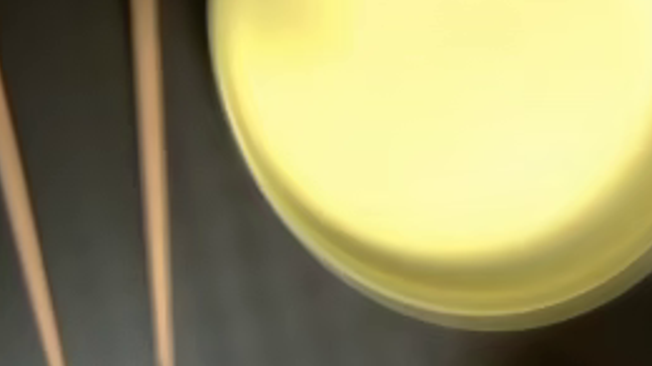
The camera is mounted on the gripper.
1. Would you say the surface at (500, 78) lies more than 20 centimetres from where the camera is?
Yes
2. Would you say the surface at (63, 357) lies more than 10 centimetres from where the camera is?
Yes
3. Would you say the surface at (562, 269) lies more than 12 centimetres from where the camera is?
Yes
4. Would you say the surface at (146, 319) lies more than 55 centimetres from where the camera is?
No
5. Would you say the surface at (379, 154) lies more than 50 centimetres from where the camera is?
No
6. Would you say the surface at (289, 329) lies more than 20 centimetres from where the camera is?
Yes
